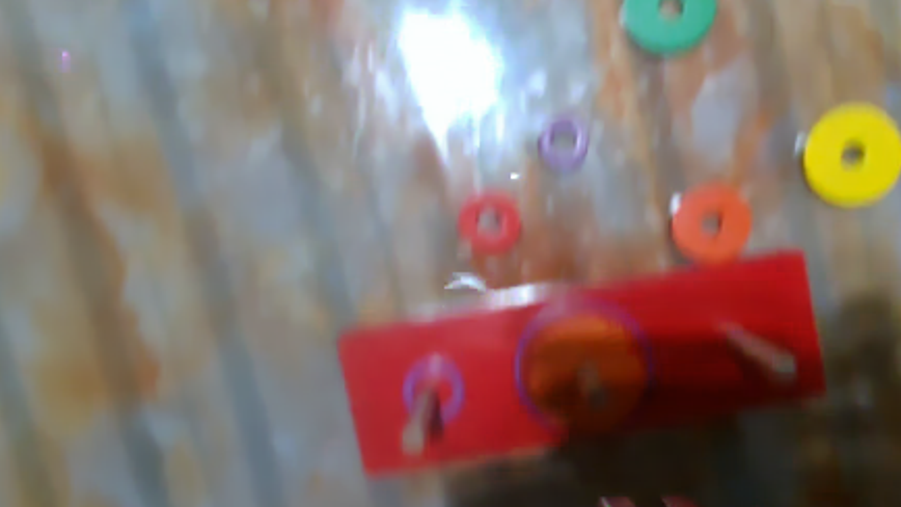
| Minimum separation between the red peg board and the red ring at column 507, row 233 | 1.5 cm |
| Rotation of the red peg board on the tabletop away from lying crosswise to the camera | 11° |
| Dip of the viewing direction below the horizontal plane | 85° |
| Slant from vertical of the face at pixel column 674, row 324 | 87° |
